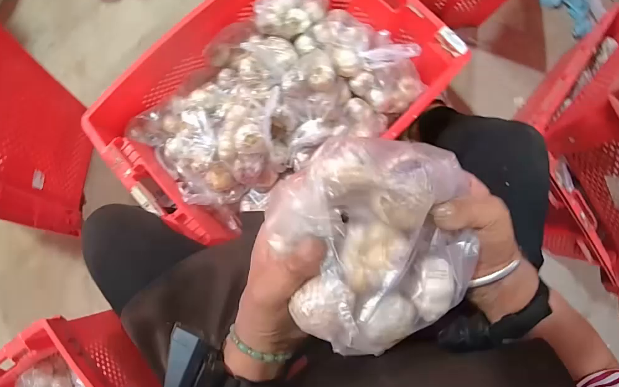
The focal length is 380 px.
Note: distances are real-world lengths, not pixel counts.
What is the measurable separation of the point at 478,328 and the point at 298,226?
199mm

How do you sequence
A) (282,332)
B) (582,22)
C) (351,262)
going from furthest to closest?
1. (582,22)
2. (282,332)
3. (351,262)

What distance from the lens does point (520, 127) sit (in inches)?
20.06

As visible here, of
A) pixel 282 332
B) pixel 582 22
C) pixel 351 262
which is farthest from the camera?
pixel 582 22

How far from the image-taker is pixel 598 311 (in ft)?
3.037

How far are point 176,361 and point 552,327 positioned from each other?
322 mm

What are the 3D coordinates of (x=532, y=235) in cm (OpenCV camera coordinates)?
(31.4, 6.0, 46.5)

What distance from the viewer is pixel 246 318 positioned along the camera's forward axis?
10.61 inches

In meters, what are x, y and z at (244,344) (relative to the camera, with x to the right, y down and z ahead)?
(-0.049, 0.118, 0.277)

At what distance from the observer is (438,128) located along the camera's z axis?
94.7 centimetres

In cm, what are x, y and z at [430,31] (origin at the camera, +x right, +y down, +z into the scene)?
(23.5, -30.7, 65.4)

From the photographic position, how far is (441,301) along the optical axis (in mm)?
264

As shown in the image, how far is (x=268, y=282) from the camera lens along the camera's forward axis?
0.252 m

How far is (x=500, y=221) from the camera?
0.844 ft

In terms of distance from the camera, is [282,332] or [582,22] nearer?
[282,332]

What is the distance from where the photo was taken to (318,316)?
243mm

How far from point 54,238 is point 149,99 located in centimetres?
47.0

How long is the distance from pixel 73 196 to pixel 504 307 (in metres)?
0.890

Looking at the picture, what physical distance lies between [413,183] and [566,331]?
0.711 feet

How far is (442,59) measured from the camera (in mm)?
658

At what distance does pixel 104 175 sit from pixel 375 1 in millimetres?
796
